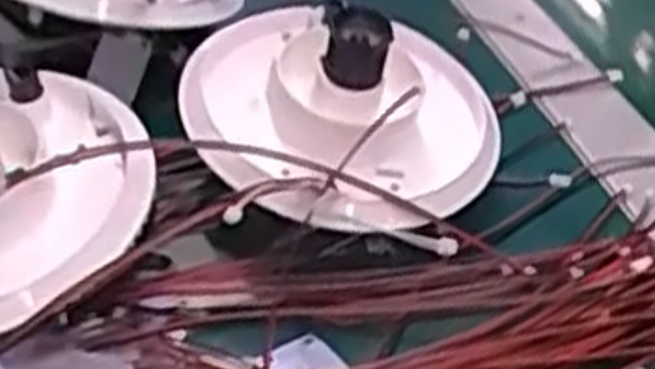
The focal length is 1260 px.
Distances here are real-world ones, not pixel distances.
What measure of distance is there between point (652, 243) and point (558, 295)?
0.162ft

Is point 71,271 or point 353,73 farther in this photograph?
point 353,73

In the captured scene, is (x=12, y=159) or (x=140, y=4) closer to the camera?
(x=12, y=159)

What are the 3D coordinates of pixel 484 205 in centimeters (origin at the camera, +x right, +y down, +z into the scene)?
(6.2, 0.8, 49.1)

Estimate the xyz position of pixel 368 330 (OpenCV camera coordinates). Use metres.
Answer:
(0.015, 0.053, 0.456)

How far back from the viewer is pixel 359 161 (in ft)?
1.549

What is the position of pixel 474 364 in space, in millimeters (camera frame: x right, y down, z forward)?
(50, 61, 422)

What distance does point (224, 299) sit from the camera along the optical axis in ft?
1.552

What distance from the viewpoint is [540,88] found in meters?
0.586

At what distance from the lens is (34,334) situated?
43.7 centimetres

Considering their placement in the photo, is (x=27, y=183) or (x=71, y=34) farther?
(x=71, y=34)

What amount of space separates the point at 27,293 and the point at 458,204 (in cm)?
16.1

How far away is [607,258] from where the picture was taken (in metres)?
0.473

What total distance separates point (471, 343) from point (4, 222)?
0.542ft

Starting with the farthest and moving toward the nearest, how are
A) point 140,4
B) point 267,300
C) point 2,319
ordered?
point 140,4 → point 267,300 → point 2,319

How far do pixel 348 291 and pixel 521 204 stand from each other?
0.087m

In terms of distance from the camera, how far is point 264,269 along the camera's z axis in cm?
48.0

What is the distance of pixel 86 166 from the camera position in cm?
44.7

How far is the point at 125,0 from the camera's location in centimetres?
55.9

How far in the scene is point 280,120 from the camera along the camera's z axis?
0.495 meters

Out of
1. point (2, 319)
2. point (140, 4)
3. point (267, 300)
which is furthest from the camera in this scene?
point (140, 4)

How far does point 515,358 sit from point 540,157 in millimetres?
140

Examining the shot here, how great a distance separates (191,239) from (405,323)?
3.88 inches
